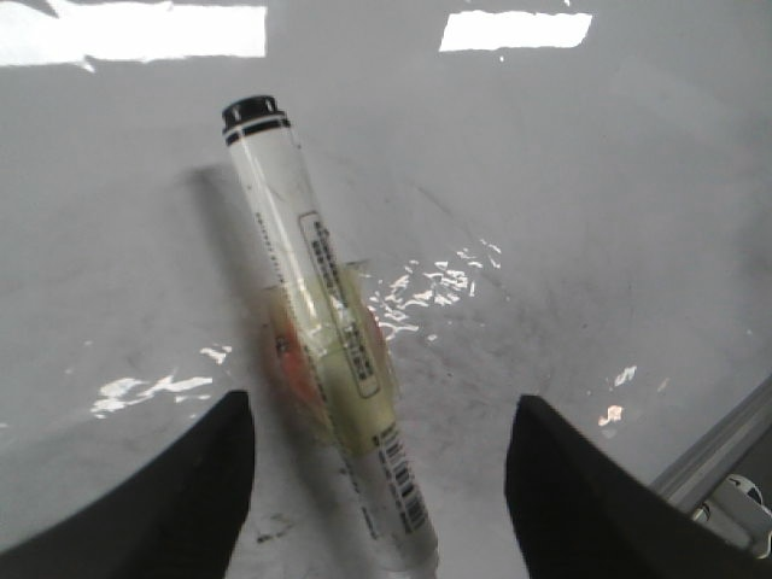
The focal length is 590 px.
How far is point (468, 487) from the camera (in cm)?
18.3
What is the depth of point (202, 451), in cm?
8.6
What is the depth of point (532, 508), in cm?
10.1
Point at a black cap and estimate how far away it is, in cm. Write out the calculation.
Position in the image: (247, 109)
Edges: (223, 119), (275, 102)
Size in the image = √((275 − 223)² + (119 − 102)²) = 55 px
True size ≈ 1.2 cm
Depth = focal length × true size / size in the image = 590 × 1.2 / 55 = 12.9 cm
